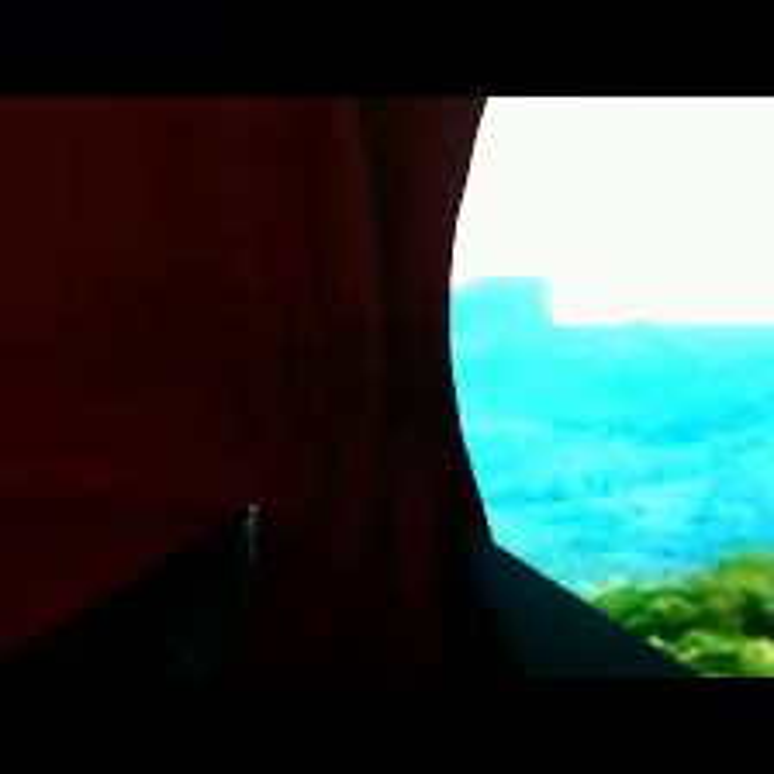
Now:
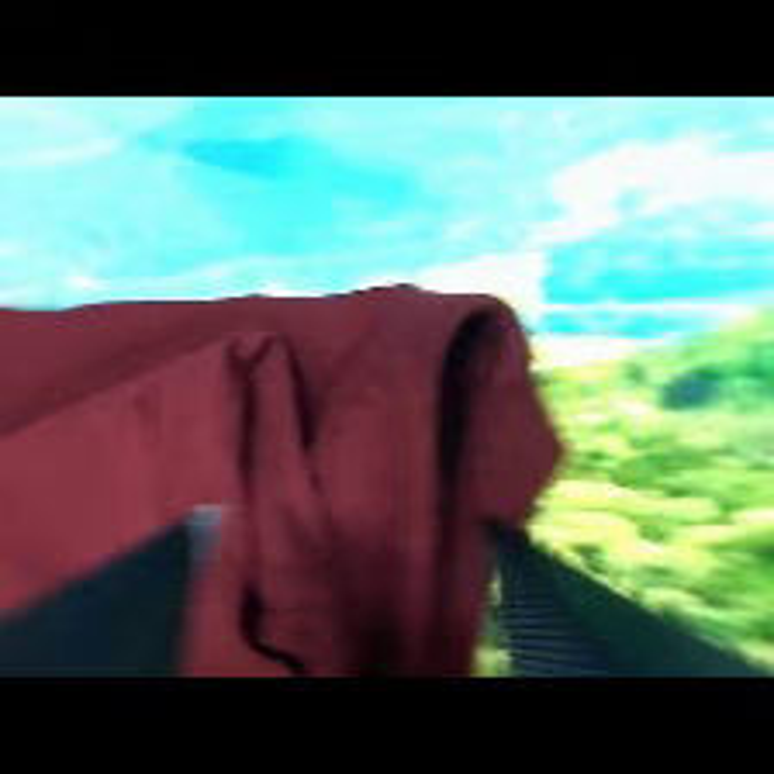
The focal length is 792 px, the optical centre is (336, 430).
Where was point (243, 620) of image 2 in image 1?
on the gripper
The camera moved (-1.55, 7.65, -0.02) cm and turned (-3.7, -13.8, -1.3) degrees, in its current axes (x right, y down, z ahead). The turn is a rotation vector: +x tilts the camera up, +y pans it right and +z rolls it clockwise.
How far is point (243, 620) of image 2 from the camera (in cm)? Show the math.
Match in image 1: it moves with the camera, so can't triangulate
Estimated depth ≈ 15.7 cm
